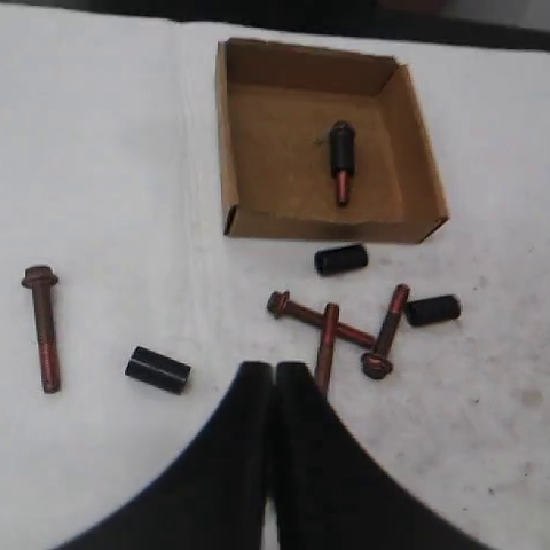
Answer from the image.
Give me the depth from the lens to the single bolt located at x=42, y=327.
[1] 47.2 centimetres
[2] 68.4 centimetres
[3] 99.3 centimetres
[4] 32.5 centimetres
4

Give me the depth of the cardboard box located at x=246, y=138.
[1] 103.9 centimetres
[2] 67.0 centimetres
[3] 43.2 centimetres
3

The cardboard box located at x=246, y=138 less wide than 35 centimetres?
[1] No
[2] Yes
2

